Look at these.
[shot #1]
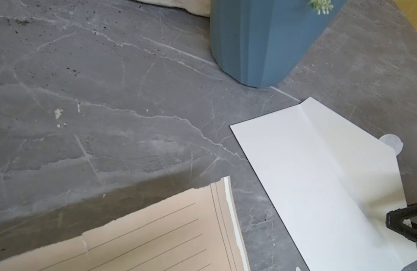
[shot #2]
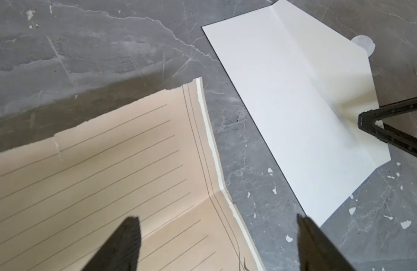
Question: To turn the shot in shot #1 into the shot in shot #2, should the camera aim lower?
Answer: yes

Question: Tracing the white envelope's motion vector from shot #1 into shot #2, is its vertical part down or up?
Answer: up

